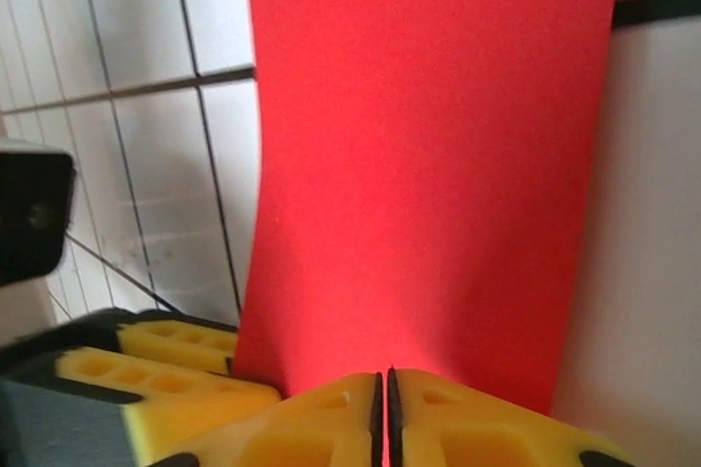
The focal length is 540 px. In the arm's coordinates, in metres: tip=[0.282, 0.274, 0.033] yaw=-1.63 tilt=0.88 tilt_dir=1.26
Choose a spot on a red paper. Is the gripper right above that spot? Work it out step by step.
Red paper: at (434, 7)
Going straight down, the gripper lands at: (454, 361)
Gap right in the image ≈ -0.006 m
Gap up in the image ≈ 0.065 m
Image right, in the arm's axes = (cos(yaw), sin(yaw)) = (cos(-1.63), sin(-1.63)) = (-0.059, -0.998)
Image up, in the arm's axes = (-sin(yaw), cos(yaw)) = (0.998, -0.059)
Move = gap right × image right + gap up × image up = -0.006 × (-0.059, -0.998) + 0.065 × (0.998, -0.059) = (0.065, 0.002) m
New position = tip + move = (0.282, 0.274) + (0.065, 0.002) = (0.347, 0.276) m
Length of the move = √(0.065² + 0.002²) = 0.065 m
Lined up (within 0.02 m)? 0.065 ≥ 0.02, so no
